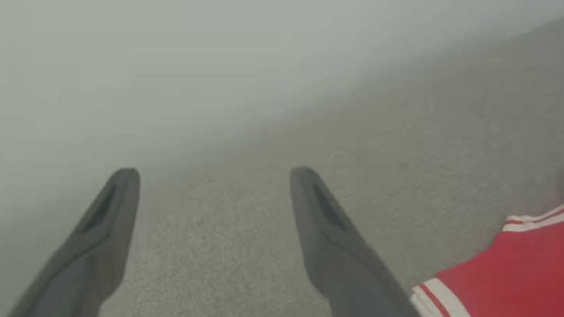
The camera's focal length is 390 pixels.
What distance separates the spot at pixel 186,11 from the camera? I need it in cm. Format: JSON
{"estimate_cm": 41.3}
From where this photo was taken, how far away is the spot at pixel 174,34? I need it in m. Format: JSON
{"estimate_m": 0.420}
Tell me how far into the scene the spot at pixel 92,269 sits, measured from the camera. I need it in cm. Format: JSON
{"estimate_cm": 7.1}
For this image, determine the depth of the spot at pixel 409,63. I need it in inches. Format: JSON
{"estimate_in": 25.2}
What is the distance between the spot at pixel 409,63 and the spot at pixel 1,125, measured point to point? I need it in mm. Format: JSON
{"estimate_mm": 582}
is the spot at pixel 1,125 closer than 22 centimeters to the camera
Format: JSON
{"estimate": false}
